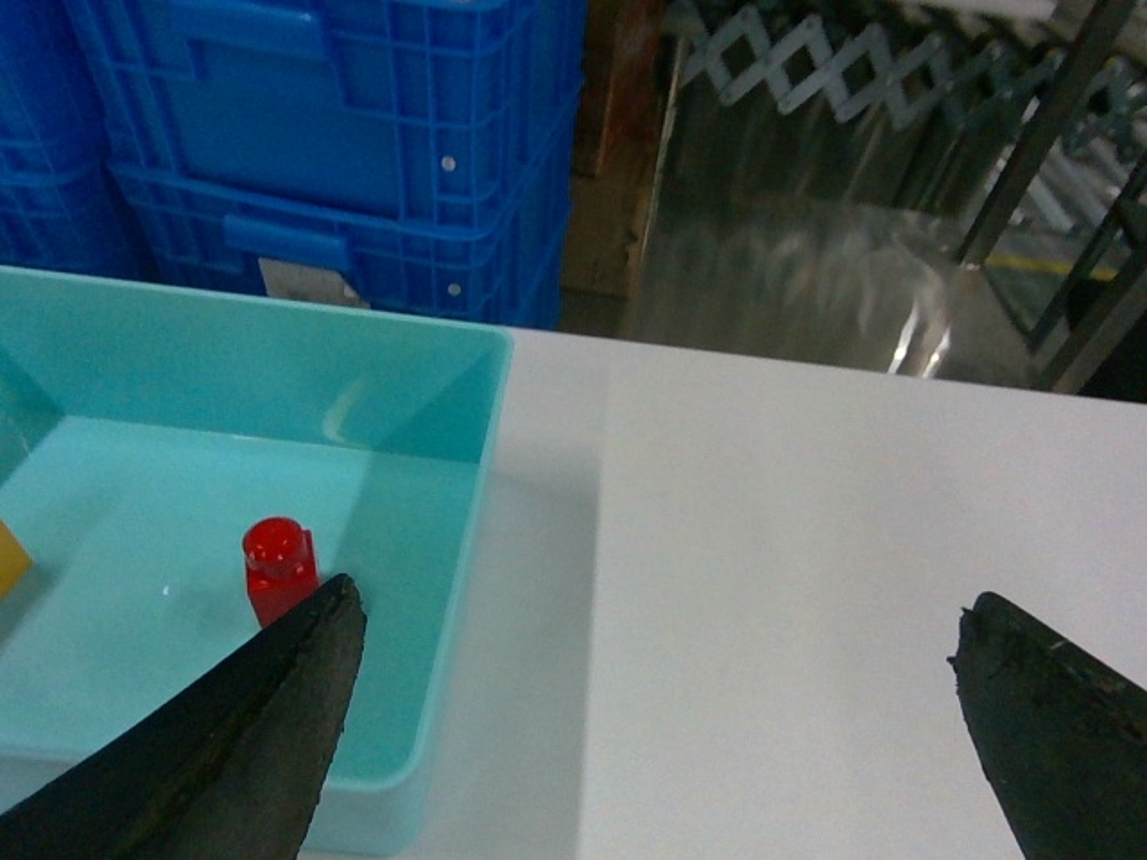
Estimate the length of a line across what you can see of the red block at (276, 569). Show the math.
Real span ≈ 3.0 cm
Endpoints: (246, 574), (315, 564)
Span in the image = √((315 - 246)² + (574 - 564)²) = 70 px
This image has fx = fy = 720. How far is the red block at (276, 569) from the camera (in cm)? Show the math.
Distance from the camera = focal length × real span / span in the image = 720 × 3.0 / 70 = 30.9 cm
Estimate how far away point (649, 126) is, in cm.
107.5
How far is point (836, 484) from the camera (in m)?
0.489
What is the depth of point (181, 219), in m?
0.593
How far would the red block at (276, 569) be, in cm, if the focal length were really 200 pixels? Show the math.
Distance from the camera = focal length × real span / span in the image = 200 × 3.0 / 70 = 8.6 cm
